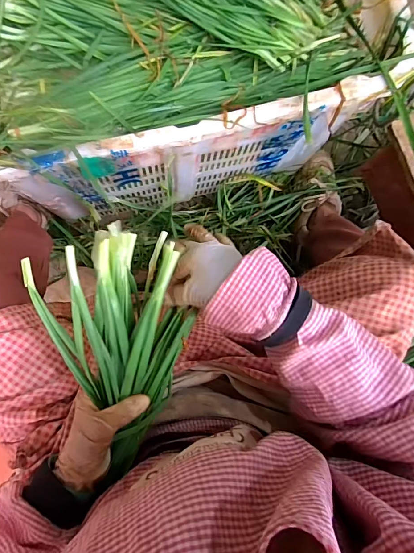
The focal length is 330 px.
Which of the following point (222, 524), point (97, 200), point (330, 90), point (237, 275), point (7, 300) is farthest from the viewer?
point (97, 200)

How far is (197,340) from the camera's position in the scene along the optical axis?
469 millimetres

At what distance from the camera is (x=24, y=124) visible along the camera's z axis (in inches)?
17.02

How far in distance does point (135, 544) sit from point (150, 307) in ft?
0.585

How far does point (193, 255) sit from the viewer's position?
32.7 cm

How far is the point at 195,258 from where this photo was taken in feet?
1.063

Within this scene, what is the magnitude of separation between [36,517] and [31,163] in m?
0.408

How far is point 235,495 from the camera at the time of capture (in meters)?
0.228

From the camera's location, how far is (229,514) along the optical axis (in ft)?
0.711

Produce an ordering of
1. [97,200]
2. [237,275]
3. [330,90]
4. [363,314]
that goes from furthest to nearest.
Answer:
[97,200] > [330,90] > [363,314] > [237,275]

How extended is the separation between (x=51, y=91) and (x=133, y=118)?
11.7 cm

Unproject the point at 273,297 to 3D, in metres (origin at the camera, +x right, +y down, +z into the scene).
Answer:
(0.053, 0.019, 0.285)

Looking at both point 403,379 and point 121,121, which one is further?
point 121,121

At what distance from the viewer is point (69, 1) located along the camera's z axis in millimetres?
428

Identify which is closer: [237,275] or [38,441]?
[237,275]

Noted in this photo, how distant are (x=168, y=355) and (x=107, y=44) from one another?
0.455m

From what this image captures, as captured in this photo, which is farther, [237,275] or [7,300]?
[7,300]

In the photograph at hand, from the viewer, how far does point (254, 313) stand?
0.935 feet

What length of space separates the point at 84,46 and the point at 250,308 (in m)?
0.454

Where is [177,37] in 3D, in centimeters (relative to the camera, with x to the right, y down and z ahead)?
(-4.9, -35.9, 50.3)

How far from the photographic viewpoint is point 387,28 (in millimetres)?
516

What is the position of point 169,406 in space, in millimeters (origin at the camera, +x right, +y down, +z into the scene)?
(-47, 153, 380)

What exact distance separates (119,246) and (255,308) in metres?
0.133
